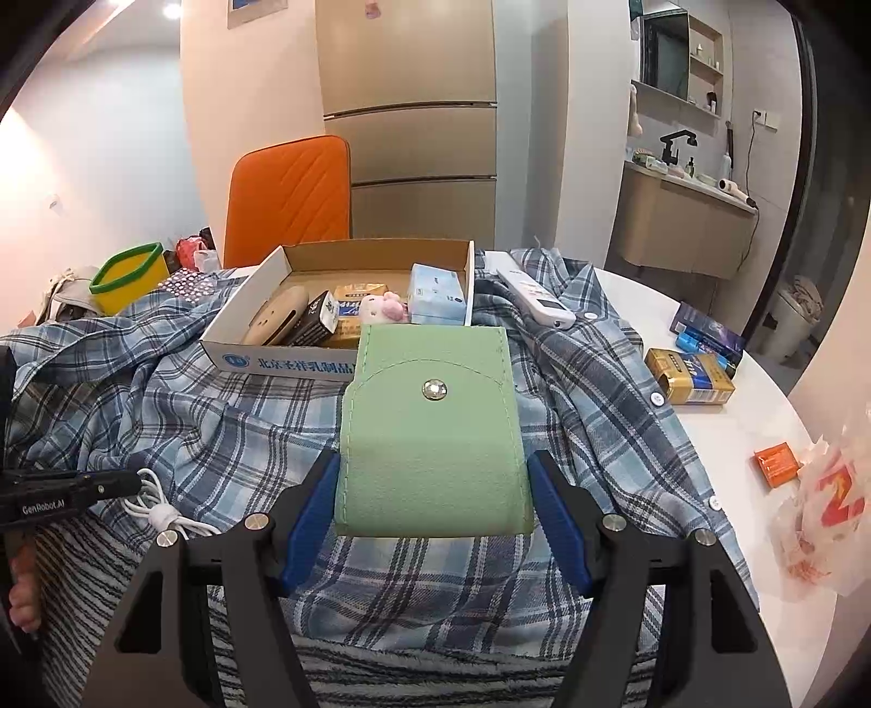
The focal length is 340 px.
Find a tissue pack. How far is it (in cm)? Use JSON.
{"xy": [436, 294], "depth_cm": 24.9}
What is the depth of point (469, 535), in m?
0.10
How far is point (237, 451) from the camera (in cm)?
21.5
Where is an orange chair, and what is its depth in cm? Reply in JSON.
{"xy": [292, 196], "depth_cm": 56.5}
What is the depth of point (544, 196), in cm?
116.8
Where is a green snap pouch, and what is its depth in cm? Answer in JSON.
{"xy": [433, 431], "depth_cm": 12.4}
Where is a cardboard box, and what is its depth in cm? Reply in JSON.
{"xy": [262, 357], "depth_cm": 25.5}
